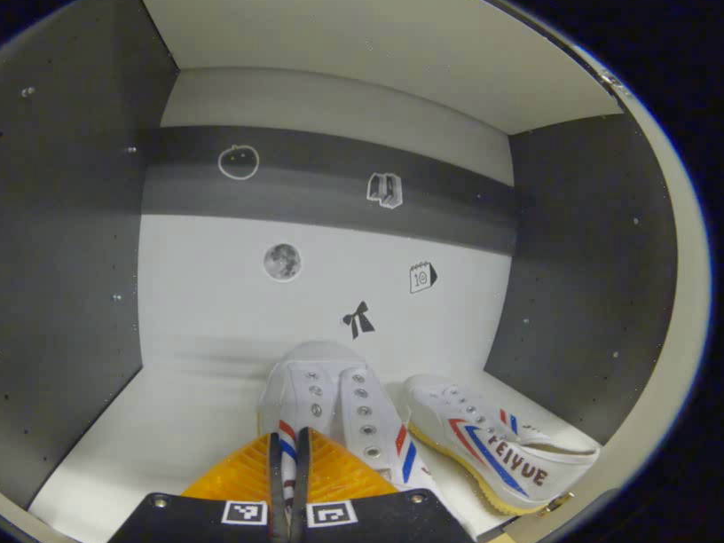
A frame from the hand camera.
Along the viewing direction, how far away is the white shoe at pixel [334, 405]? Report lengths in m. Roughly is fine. 0.16
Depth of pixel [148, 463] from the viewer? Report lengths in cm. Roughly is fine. 12
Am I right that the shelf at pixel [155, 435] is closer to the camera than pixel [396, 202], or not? Yep.
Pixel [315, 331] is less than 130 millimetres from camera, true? Nope.
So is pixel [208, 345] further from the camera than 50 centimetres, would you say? Nope.
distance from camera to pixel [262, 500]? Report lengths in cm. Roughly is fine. 6
